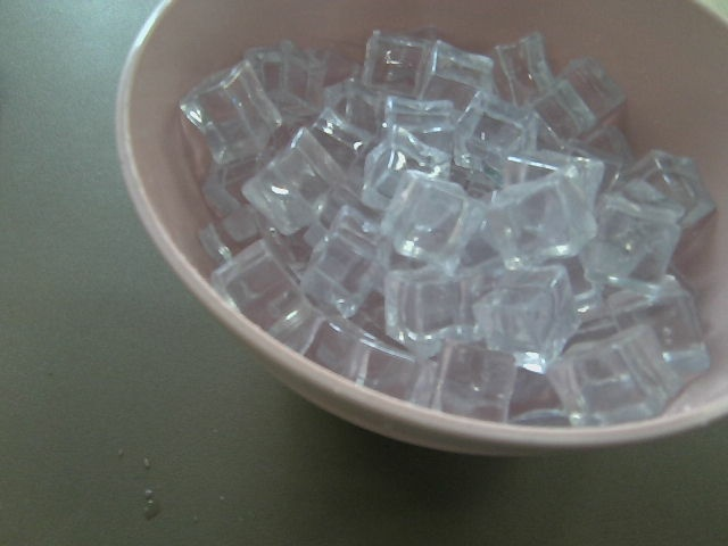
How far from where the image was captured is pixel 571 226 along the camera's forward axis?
0.160 metres

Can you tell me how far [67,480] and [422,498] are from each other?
12.1 cm

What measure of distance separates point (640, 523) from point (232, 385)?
15.6cm

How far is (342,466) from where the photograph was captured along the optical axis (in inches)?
7.40

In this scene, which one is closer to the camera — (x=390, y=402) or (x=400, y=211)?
(x=390, y=402)

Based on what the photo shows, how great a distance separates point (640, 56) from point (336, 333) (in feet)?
0.538

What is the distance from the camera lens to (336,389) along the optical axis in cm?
10.1

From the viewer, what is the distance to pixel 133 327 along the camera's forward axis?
0.688 feet

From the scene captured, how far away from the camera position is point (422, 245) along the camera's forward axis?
0.535 ft

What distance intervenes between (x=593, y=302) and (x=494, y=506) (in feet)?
0.265

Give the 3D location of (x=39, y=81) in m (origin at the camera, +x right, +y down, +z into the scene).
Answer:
(-0.171, -0.102, 0.277)

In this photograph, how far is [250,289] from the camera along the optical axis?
0.154 meters

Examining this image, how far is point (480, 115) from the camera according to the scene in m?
0.197

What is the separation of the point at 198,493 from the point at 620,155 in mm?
201

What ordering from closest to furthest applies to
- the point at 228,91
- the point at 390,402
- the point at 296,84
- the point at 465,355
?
the point at 390,402, the point at 465,355, the point at 228,91, the point at 296,84

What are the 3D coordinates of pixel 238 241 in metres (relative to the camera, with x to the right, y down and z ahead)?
(-0.042, -0.012, 0.178)

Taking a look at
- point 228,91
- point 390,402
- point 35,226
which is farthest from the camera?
point 35,226

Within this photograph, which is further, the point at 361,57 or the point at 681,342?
the point at 361,57

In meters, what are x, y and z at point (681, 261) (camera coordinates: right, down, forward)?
(0.114, -0.005, 0.191)

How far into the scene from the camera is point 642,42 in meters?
0.205

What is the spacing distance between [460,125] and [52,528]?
0.195m

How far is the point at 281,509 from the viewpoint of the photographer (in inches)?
7.06

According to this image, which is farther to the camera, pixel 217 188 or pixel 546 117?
pixel 546 117
